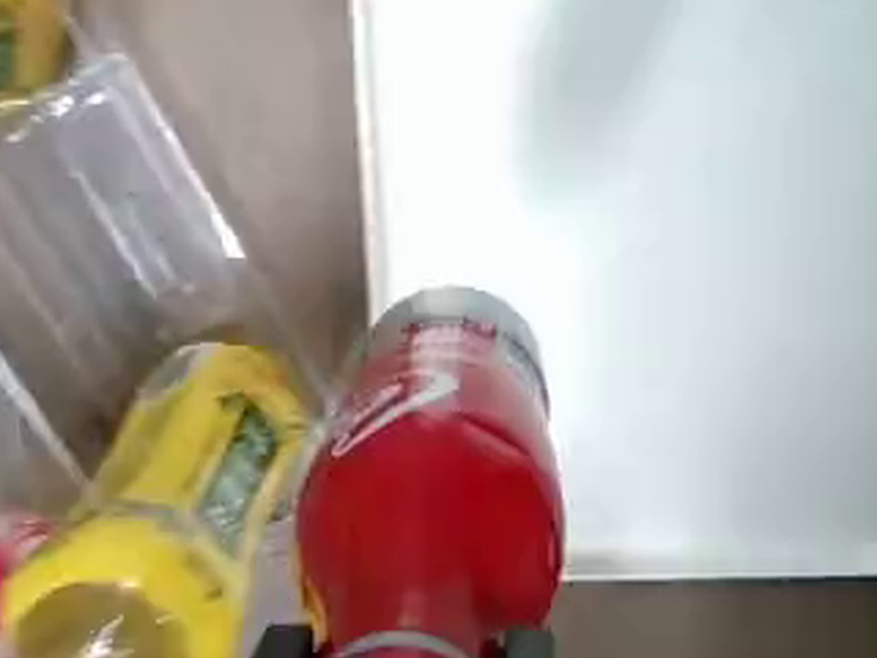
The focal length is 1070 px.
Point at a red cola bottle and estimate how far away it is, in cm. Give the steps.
Location: (439, 461)
Endpoints: (305, 597), (554, 597)
Size in the image = 554 - 305 = 249 px
Real size: about 4.1 cm
Distance from the camera = focal length * real size / size in the image = 1070 * 4.1 / 249 = 17.6 cm
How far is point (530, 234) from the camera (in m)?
0.43
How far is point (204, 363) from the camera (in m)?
0.42
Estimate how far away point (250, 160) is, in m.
0.43
